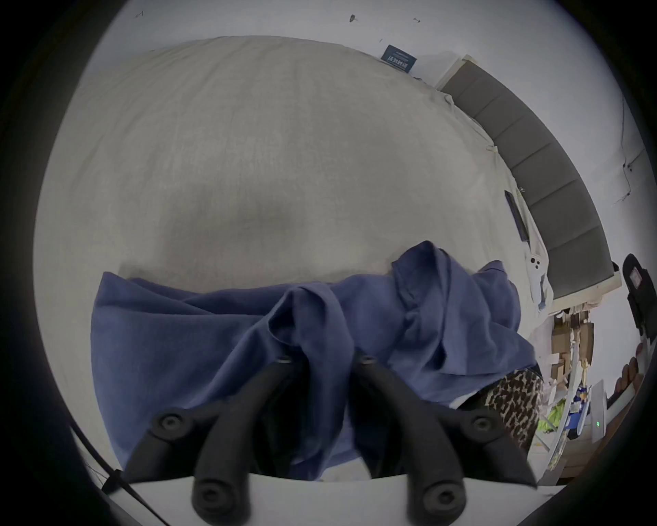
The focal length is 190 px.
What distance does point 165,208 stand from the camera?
11.4 cm

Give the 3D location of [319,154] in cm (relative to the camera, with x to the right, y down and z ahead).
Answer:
(-1.0, -11.3, 18.1)

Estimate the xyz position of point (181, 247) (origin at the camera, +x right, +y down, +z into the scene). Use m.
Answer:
(-0.107, -0.012, 0.114)

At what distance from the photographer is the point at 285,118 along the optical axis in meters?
0.183

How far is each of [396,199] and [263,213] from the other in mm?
144

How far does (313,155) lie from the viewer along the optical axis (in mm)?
179

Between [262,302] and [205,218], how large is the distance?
0.078 metres

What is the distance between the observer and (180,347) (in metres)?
0.096

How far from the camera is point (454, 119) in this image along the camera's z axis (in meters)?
0.444

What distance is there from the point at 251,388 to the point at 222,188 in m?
0.145

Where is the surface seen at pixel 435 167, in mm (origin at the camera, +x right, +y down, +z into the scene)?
(176, -158, 264)

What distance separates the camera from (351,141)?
207 mm

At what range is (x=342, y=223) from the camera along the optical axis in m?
0.167

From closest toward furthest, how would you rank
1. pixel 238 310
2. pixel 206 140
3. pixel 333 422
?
1. pixel 333 422
2. pixel 238 310
3. pixel 206 140

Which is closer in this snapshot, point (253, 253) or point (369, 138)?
point (253, 253)

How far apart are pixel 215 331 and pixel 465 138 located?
700 millimetres

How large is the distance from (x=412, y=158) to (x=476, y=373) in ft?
0.954

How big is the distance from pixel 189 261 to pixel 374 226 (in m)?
0.160

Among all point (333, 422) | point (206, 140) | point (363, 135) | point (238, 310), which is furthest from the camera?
point (363, 135)

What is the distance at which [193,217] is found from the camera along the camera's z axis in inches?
4.81

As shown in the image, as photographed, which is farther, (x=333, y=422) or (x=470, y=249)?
(x=470, y=249)

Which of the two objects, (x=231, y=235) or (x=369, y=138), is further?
(x=369, y=138)

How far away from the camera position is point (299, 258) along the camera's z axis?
0.145m
